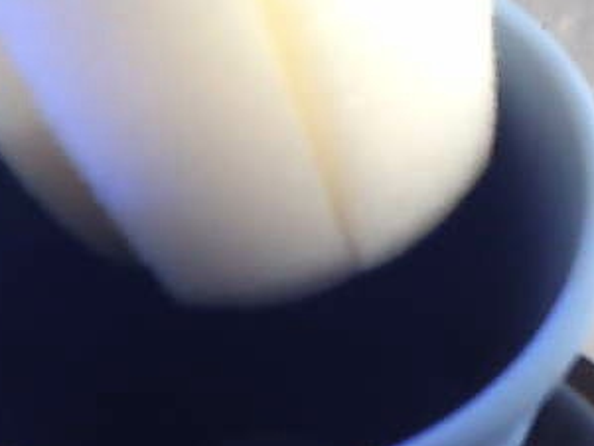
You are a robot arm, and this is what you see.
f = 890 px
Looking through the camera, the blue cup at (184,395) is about 159 mm away.
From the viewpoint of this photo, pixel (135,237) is 90 mm away.
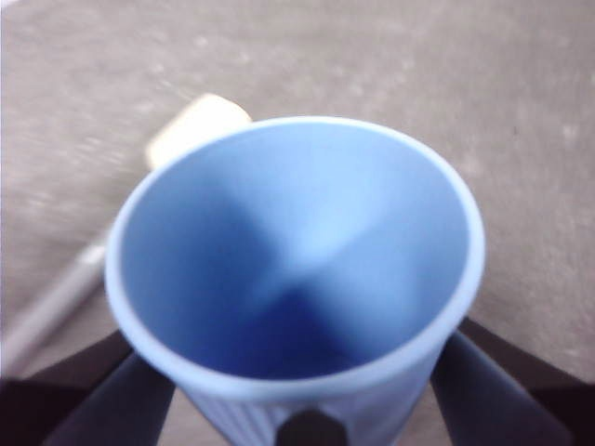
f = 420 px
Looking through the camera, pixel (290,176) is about 122 mm away.
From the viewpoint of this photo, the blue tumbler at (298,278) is 144 mm away.
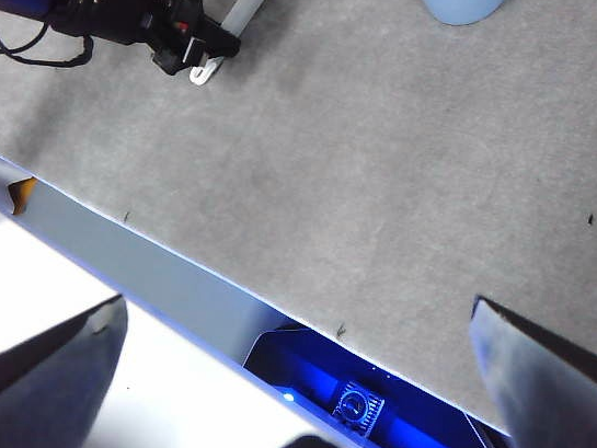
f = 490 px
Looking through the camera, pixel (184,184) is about 404 mm away.
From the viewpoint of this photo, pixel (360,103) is 355 mm away.
